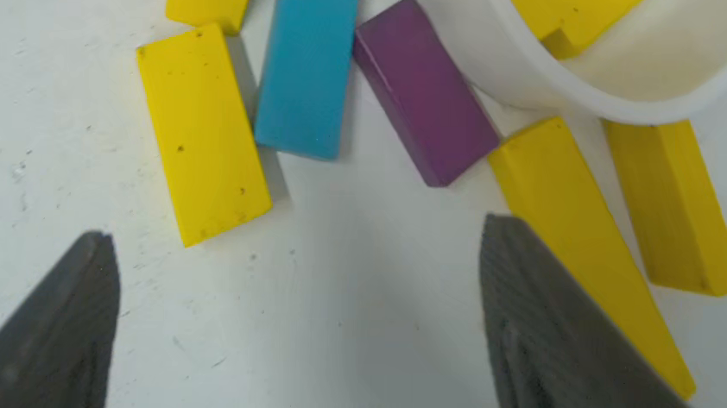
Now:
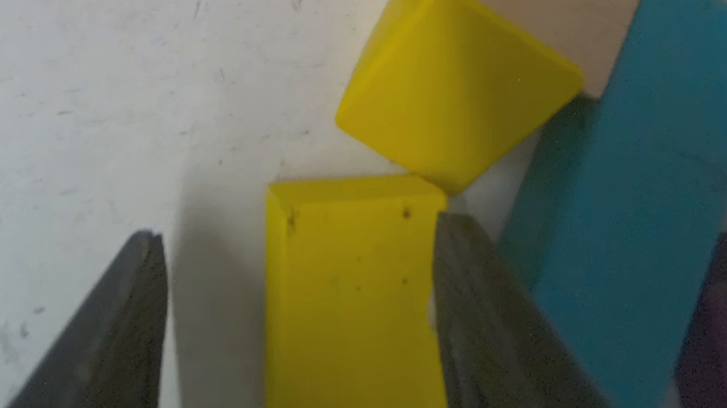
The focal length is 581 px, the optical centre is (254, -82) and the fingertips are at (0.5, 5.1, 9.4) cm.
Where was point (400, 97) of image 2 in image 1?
out of view
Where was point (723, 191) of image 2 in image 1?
out of view
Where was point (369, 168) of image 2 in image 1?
[185, 30]
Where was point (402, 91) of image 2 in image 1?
out of view
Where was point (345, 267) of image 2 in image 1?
[174, 65]
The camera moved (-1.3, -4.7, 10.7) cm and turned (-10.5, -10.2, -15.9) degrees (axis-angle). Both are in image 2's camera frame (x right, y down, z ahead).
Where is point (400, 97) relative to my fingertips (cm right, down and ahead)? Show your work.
In image 1: out of view, so can't triangulate
Depth ≈ 10.1 cm
Right of the camera ≈ 2.5 cm
Down from the camera ≈ 2.9 cm
From the fingertips = (right, down, depth) − fingertips = (2.5, 2.9, 10.1) − (0.5, 5.1, 9.4) = (2.0, -2.2, 0.7) cm
Is that point where the fingertips would close? no
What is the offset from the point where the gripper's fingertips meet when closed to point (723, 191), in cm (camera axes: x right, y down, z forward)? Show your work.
In image 1: out of view, so can't triangulate
Depth ≈ 9.9 cm
Right of the camera ≈ 8.0 cm
Down from the camera ≈ 4.4 cm
From the fingertips = (right, down, depth) − fingertips = (8.0, 4.4, 9.9) − (0.5, 5.1, 9.4) = (7.5, -0.7, 0.5) cm
Is that point where the fingertips would close? no
